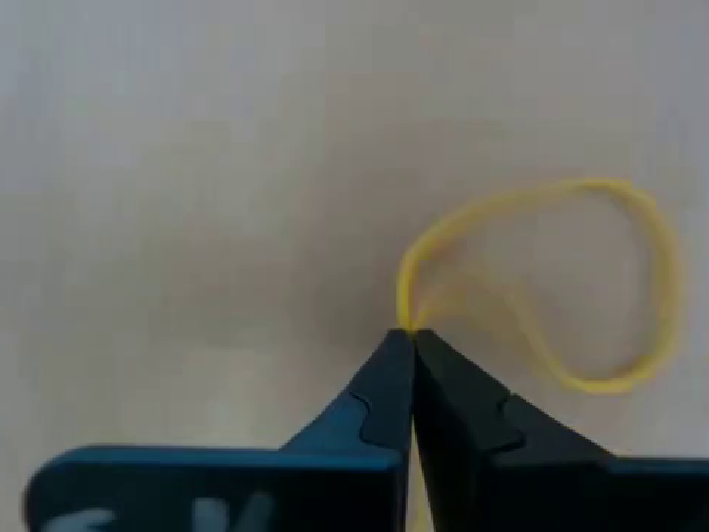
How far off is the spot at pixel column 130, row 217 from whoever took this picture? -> 0.108 m.
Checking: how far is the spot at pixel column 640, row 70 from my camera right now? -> Depth: 0.105 m.
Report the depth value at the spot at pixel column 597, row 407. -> Approximately 0.117 m.
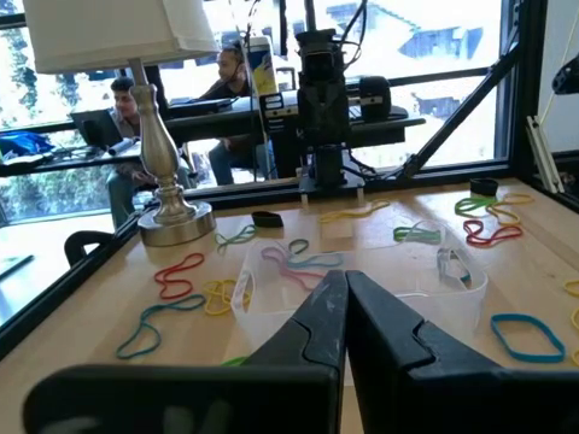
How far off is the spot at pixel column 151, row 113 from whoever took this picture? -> 0.601 m.
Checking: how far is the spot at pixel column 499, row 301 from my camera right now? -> Depth: 0.376 m.
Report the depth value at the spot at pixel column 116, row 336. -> Approximately 0.422 m.
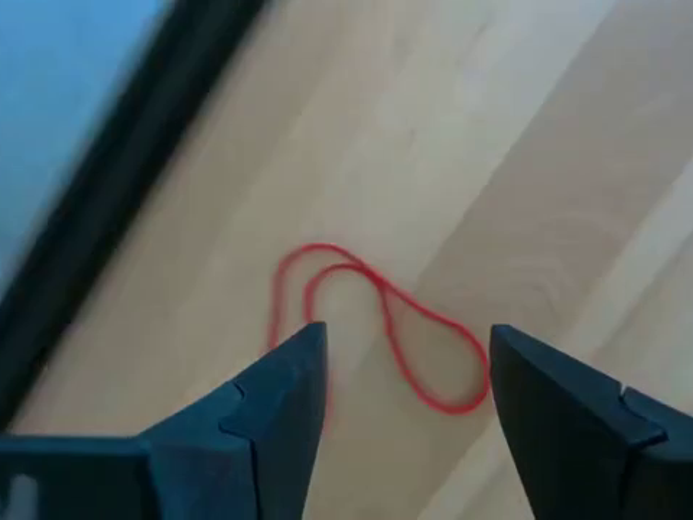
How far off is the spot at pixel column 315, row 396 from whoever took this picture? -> 0.090 m.
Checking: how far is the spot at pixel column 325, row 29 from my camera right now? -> Depth: 0.162 m.
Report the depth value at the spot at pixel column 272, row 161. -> Approximately 0.165 m.
